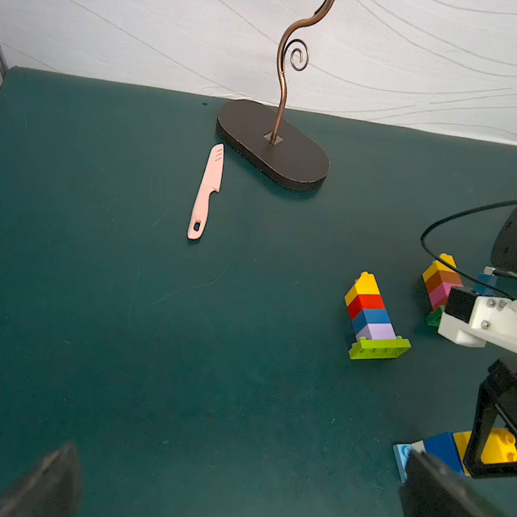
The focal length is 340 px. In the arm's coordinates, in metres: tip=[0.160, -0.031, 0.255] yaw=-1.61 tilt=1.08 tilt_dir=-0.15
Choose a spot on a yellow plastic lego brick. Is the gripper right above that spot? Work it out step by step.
Yellow plastic lego brick: at (364, 286)
Going straight down, the gripper lands at: (187, 512)
Offset right in the picture: about 0.199 m
Offset up in the picture: about 0.223 m
Picture right, in the arm's axes = (cos(yaw), sin(yaw)) = (cos(-1.61), sin(-1.61)) = (-0.039, -0.999)
Picture up, in the arm's axes = (-sin(yaw), cos(yaw)) = (0.999, -0.039)
Move = offset right * picture right + offset up * picture up = 0.199 * (-0.039, -0.999) + 0.223 * (0.999, -0.039) = (0.215, -0.207) m
Target = tip + move = (0.160, -0.031) + (0.215, -0.207) = (0.375, -0.238) m
Length of the move = sqrt(0.215^2 + (-0.207)^2) = 0.298 m
Lined up (within 0.02 m)? 0.298 >= 0.02, so no
